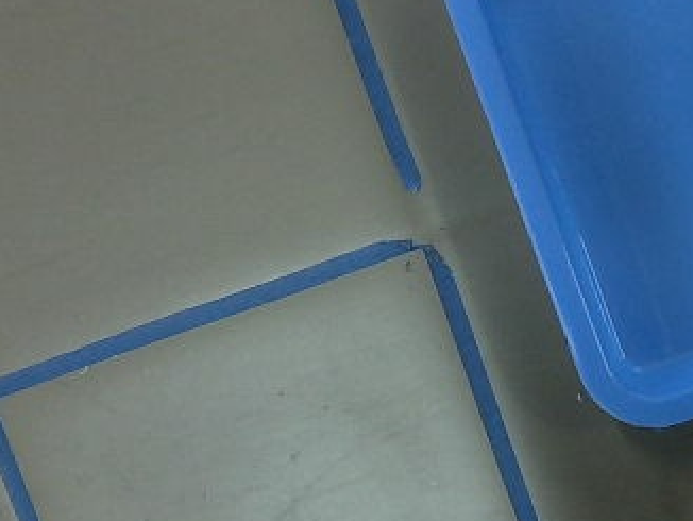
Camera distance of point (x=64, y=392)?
about 20.5 in
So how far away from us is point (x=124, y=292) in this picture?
about 20.3 in
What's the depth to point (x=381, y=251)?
about 19.5 in
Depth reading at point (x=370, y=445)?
about 19.7 in
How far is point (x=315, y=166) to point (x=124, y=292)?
about 4.5 in
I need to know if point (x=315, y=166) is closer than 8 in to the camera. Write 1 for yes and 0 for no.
0
